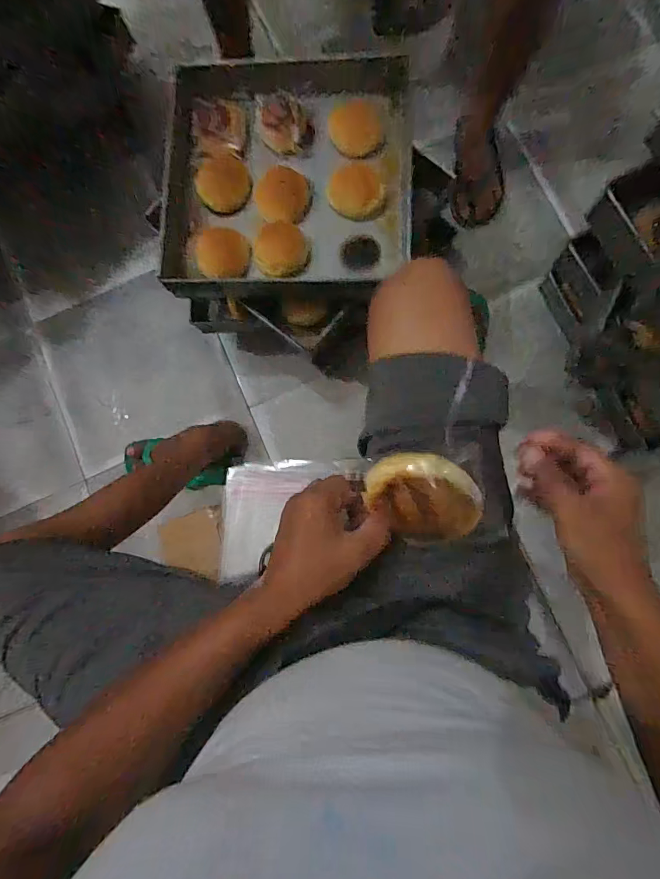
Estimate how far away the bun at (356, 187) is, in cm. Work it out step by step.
Endpoints: (356, 161), (356, 221)
True span ≈ 10.3 cm
Apparent span = 221 - 161 = 60 px
Focal length ≈ 420 px
Depth = focal length × true span / apparent span = 420 × 10.3 / 60 = 72.1 cm
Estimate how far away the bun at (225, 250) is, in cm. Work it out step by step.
Endpoints: (193, 253), (250, 253)
True span ≈ 9.8 cm
Apparent span = 250 - 193 = 57 px
Depth = focal length × true span / apparent span = 420 × 9.8 / 57 = 72.2 cm
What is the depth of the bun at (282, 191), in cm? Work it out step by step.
Endpoints: (282, 165), (282, 221)
True span ≈ 9.7 cm
Apparent span = 221 - 165 = 56 px
Depth = focal length × true span / apparent span = 420 × 9.7 / 56 = 72.7 cm
